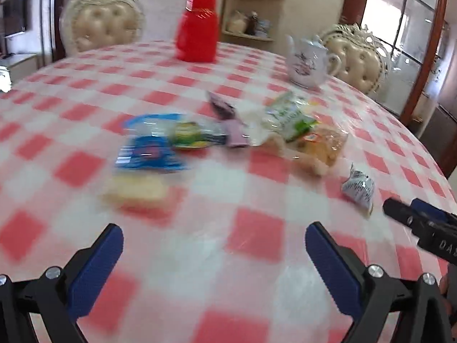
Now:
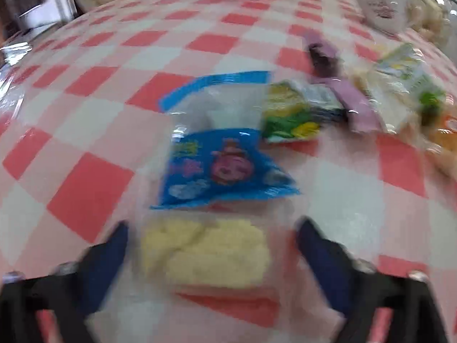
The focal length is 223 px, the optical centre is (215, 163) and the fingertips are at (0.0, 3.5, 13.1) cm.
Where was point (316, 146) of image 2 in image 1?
[207, 152]
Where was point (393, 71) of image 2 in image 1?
[275, 111]
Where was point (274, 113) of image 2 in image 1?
[181, 135]
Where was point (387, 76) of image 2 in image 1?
[269, 115]
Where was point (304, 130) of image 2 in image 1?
[198, 144]
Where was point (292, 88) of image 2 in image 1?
[196, 124]
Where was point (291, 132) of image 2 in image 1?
[190, 144]
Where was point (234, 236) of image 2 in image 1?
[148, 182]
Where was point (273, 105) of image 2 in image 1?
[181, 131]
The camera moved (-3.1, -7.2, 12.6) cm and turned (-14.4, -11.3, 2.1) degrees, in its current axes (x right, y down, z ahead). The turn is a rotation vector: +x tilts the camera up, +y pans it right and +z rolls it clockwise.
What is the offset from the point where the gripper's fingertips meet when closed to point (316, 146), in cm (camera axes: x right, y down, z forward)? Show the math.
Match in image 1: (207, 152)
Lens distortion: too large to triangulate
Estimated depth ≈ 15.1 cm
Right of the camera ≈ 7.5 cm
Down from the camera ≈ -1.3 cm
From the fingertips = (right, down, depth) − fingertips = (7.5, -1.3, 15.1) − (0.0, 3.5, 13.1) = (7.5, -4.8, 2.0) cm
Between the fingers? no
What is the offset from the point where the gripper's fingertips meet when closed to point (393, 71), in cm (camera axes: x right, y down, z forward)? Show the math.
Match in image 1: (275, 111)
Lens distortion: too large to triangulate
Estimated depth ≈ 15.8 cm
Right of the camera ≈ 18.3 cm
Down from the camera ≈ -9.5 cm
From the fingertips = (right, down, depth) − fingertips = (18.3, -9.5, 15.8) − (0.0, 3.5, 13.1) = (18.3, -13.0, 2.7) cm
Between the fingers? no
